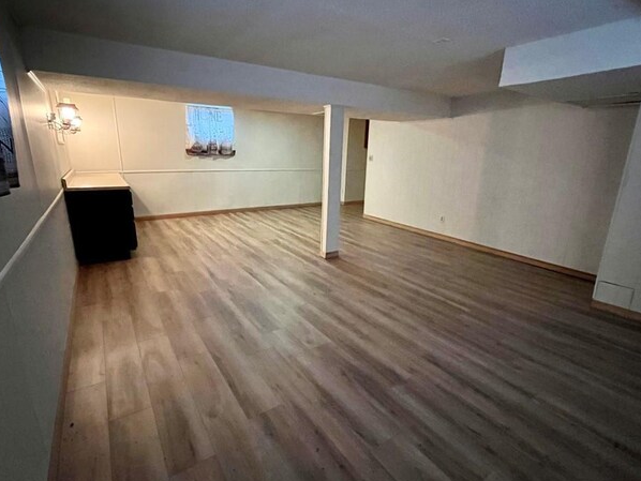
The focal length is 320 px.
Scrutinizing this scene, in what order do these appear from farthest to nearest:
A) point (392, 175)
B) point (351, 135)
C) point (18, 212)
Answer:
point (351, 135), point (392, 175), point (18, 212)

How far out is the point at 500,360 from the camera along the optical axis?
232 centimetres

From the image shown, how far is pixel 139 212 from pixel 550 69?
6363 millimetres

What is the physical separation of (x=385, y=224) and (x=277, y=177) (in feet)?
9.37

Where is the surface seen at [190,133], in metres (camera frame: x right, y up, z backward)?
(-2.56, 2.11, -6.29)

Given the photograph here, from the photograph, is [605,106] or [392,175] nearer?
[605,106]

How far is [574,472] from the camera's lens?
152 cm

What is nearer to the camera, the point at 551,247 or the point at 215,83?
the point at 215,83

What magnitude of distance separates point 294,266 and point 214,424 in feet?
8.16

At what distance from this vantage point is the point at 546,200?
431 centimetres

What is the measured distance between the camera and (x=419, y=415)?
1.80 meters

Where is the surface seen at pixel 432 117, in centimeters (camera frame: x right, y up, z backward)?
(174, 192, -505)

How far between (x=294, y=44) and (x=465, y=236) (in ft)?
13.1

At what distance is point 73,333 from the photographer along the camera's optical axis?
244 cm

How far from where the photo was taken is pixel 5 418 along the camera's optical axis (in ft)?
3.33

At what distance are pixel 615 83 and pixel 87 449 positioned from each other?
4232 millimetres

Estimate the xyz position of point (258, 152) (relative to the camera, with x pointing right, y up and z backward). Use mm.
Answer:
(-1394, 1990, -7284)

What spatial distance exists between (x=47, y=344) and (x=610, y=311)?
4441 millimetres

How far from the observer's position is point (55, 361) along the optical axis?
178 cm

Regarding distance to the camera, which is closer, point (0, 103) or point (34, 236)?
point (0, 103)

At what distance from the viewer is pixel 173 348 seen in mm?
2297

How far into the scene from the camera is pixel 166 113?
6.02 meters

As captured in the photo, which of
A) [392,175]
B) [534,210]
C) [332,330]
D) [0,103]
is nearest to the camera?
[0,103]
